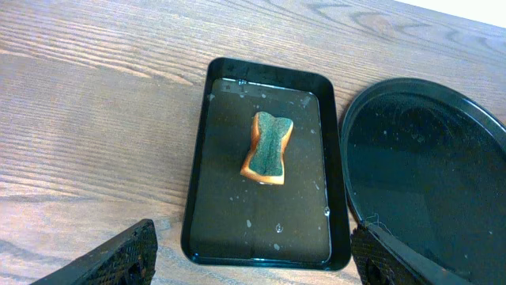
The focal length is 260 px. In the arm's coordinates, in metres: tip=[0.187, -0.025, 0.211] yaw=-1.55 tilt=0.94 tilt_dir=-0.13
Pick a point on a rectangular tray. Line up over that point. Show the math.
Rectangular tray: at (229, 197)
Spot straight below the gripper: (212, 259)
Gap right in the image ≈ 0.015 m
Gap up in the image ≈ 0.071 m
Image right, in the arm's axes = (cos(yaw), sin(yaw)) = (cos(-1.55), sin(-1.55)) = (0.021, -1.000)
Image up, in the arm's axes = (-sin(yaw), cos(yaw)) = (1.000, 0.021)
Move = gap right · image right + gap up · image up = 0.015 · (0.021, -1.000) + 0.071 · (1.000, 0.021) = (0.071, -0.014) m
Target = tip + move = (0.187, -0.025) + (0.071, -0.014) = (0.258, -0.039) m
Distance to move = √(0.071² + (-0.014)²) = 0.072 m
Lined up before moving (within 0.02 m)? 0.072 ≥ 0.02, so no
